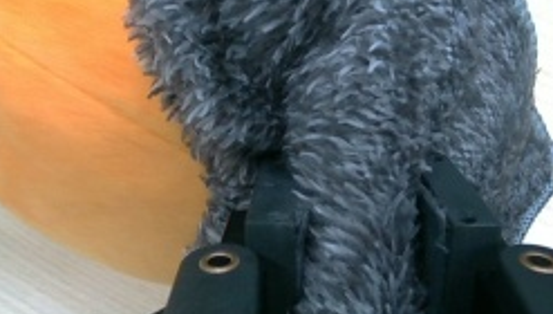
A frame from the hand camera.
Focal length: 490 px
Hey, which is nearer the camera, the spot at pixel x=527, y=272 or the spot at pixel x=260, y=115?
Answer: The spot at pixel x=527, y=272
How far away does the spot at pixel x=305, y=256 sit from the point where this was shot (centimetres)?
Answer: 7.9 centimeters
What depth would a depth sensor at the camera report for the grey fur located at x=341, y=52 (centimetres)?
Answer: 8.3 centimeters
